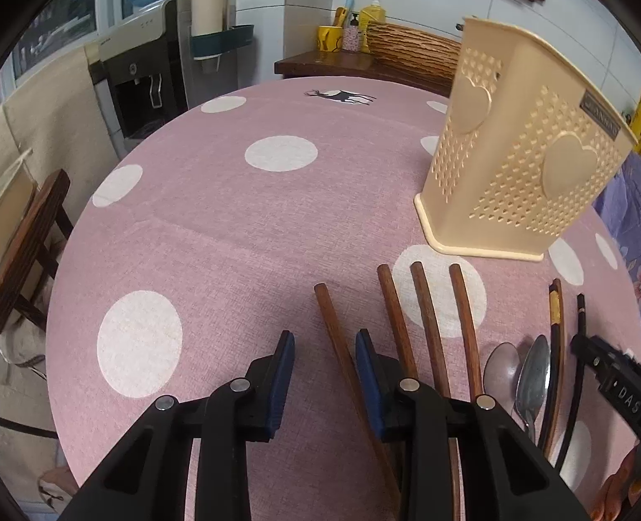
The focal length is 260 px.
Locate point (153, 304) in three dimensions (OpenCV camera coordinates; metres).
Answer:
(-0.105, 0.026, 0.134)

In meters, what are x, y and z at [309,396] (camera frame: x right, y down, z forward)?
(-0.005, 0.066, 0.113)

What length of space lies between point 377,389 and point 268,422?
36mm

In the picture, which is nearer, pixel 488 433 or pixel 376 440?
pixel 488 433

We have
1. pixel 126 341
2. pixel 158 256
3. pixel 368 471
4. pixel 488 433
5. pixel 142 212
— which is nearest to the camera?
pixel 488 433

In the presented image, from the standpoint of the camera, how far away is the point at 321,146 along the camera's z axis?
0.790 feet

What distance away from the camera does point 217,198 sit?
19.0 centimetres

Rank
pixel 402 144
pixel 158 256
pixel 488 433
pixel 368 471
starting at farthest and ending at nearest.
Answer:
pixel 402 144 → pixel 158 256 → pixel 368 471 → pixel 488 433

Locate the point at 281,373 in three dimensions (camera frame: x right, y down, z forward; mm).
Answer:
(-14, 40, 85)

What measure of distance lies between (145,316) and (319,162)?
0.19 meters

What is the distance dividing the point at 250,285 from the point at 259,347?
0.126ft

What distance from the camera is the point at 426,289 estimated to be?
14.6cm

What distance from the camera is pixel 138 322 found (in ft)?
0.41

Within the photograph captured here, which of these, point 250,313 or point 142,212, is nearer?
point 250,313

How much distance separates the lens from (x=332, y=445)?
0.323 ft

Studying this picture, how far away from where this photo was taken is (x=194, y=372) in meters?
0.11

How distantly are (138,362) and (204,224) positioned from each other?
0.347ft

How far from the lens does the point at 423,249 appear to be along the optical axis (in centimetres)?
16.9

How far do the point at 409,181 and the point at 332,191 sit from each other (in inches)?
2.98

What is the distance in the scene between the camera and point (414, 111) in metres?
0.34

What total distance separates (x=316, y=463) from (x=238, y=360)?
0.07 meters

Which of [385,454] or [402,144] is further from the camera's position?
[402,144]

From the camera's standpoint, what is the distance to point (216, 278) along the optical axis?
0.15 m
